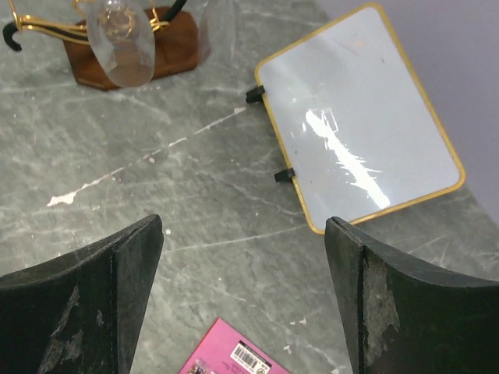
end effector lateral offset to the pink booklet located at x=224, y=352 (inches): left 1.5
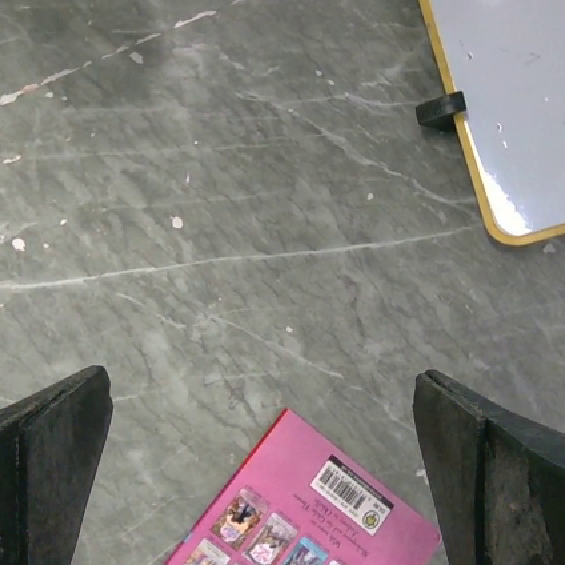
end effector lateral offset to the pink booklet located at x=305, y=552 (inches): right 0.7
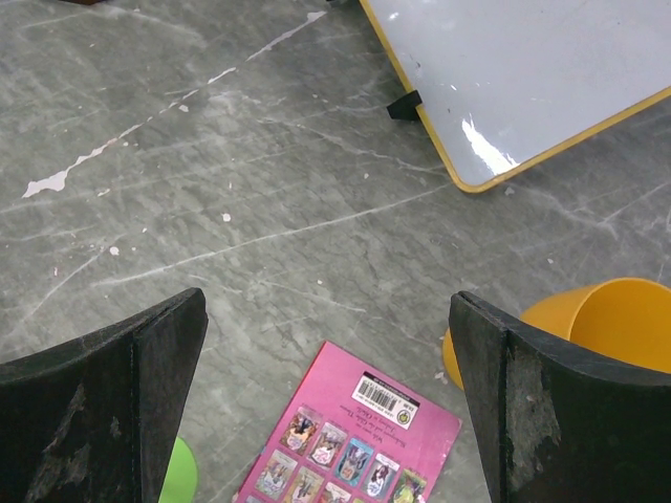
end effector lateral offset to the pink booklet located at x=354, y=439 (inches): right 0.5
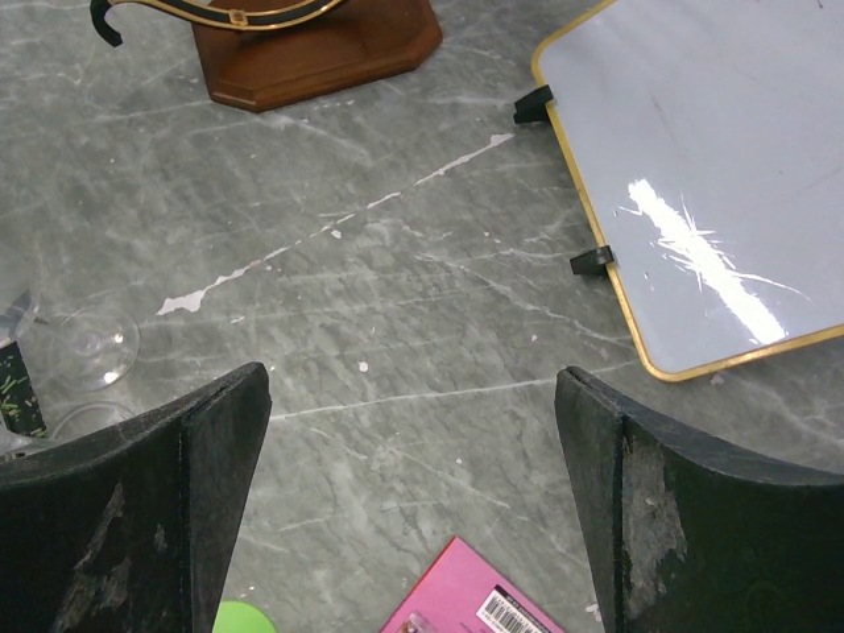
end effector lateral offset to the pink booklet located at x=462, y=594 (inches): right 0.9
